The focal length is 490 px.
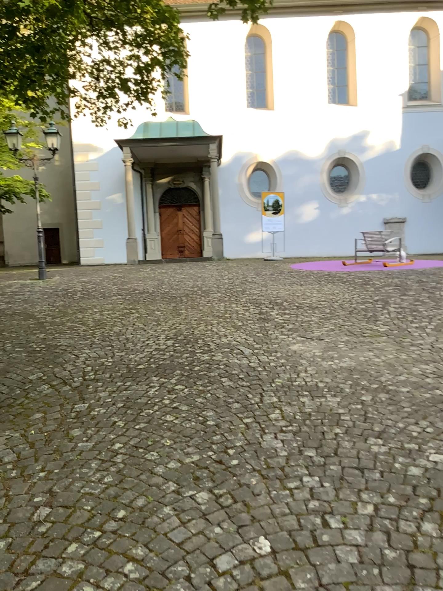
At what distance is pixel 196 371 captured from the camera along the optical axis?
4.22 metres

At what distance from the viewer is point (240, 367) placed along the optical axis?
4.31 metres

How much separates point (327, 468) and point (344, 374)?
1600mm

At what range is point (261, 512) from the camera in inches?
81.2

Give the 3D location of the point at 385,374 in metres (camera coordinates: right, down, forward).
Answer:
(1.30, 0.67, 3.85)

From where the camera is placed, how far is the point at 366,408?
3.15m

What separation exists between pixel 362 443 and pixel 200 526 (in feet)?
3.59

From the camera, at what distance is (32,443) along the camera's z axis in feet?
9.77

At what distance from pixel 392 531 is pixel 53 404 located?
8.51 ft

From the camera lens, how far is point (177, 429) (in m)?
3.00

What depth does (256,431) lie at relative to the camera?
290 cm

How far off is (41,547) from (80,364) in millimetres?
2788

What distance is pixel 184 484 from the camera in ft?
7.65

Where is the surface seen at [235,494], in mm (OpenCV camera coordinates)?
(67, 931, 2223)

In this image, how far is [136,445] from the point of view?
2807 mm

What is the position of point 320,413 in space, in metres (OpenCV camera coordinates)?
(0.64, 0.79, 3.13)

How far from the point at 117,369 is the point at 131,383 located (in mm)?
472

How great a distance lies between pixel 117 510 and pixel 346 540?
0.97 m
